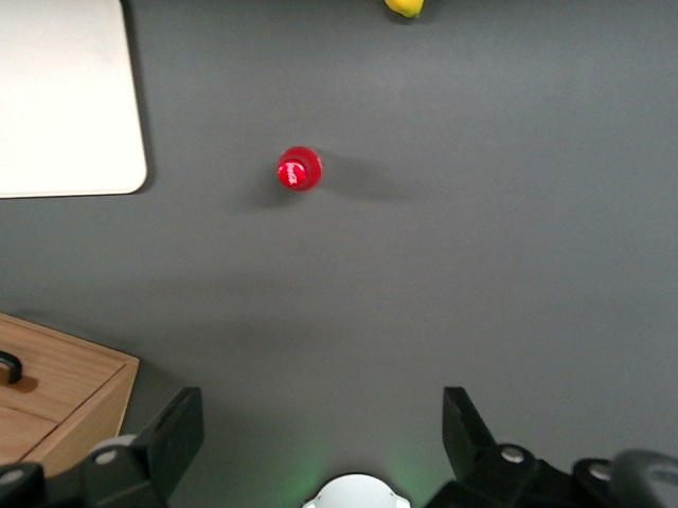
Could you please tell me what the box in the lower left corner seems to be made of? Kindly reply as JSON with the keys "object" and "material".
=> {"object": "box", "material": "wood"}
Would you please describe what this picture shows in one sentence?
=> A robot's black gripper fingers are seen over a grey surface with a small shiny red object, part of a yellow object, a flat white panel with a rounded corner, and a wooden box with a black handle.
Estimate the distance between the camera and the tray at (63, 96). Use metres.
=> 0.543 m
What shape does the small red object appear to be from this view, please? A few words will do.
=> Round, roughly circular
